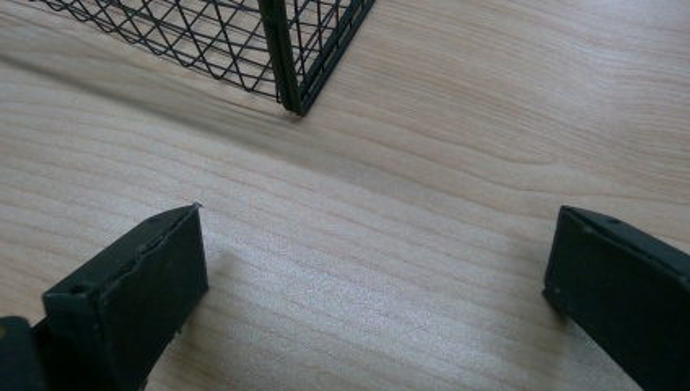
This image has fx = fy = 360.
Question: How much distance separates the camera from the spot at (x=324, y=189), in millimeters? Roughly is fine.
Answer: 110

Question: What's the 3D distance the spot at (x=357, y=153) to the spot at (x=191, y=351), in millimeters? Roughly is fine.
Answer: 73

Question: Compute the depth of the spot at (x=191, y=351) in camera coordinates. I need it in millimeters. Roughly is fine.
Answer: 90

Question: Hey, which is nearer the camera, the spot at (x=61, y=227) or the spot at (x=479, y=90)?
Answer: spot at (x=61, y=227)

